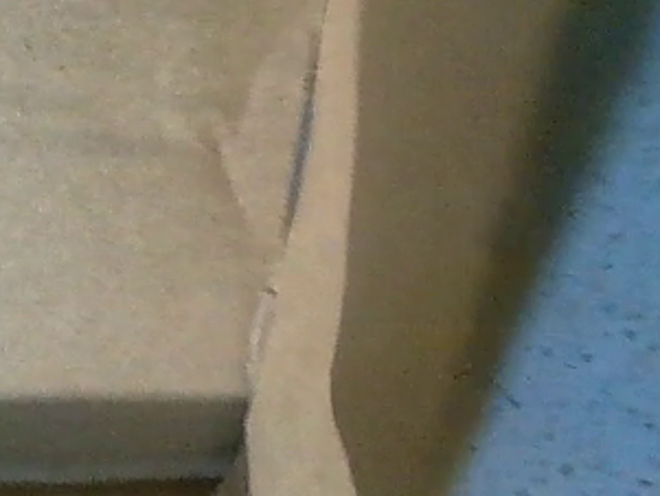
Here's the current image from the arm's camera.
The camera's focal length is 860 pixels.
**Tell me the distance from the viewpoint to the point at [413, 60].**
15.9 centimeters

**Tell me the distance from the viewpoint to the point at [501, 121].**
16.5 centimeters

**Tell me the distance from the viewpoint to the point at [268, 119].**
15.6 centimeters

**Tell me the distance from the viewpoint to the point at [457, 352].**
17.3 centimeters

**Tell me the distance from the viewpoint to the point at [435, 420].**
17.6 centimeters

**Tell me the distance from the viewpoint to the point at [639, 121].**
17.1 centimeters

